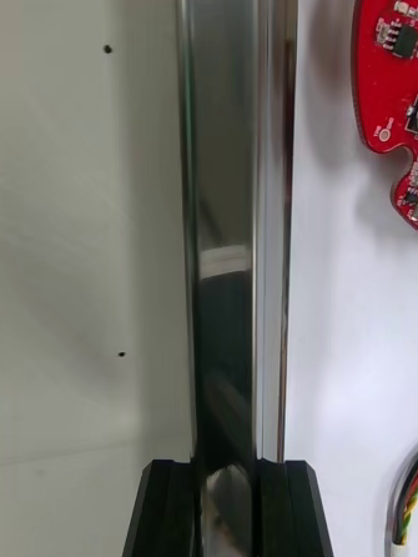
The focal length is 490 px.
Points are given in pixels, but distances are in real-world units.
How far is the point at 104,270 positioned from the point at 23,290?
1.8 centimetres

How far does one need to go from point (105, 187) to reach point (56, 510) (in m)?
0.09

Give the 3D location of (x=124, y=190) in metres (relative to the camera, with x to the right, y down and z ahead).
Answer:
(-0.018, -0.019, 0.106)

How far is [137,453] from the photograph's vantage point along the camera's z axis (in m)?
0.13

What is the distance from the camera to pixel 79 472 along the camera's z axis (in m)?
0.13

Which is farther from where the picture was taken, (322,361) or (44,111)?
(322,361)

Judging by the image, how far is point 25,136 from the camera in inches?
3.88

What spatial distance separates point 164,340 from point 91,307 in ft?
0.06

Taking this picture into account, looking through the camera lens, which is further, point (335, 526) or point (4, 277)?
point (335, 526)

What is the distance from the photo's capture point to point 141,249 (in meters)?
0.11

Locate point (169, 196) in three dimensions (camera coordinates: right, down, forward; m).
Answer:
(-0.009, -0.018, 0.107)

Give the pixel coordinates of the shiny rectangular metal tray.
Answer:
(236, 85)

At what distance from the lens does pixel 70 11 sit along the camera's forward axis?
91 mm

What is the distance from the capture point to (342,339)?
0.422 ft

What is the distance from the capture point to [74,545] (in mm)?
139

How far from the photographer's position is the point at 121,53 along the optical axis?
0.10 metres

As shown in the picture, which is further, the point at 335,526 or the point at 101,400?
the point at 335,526

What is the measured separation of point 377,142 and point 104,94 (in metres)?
0.06
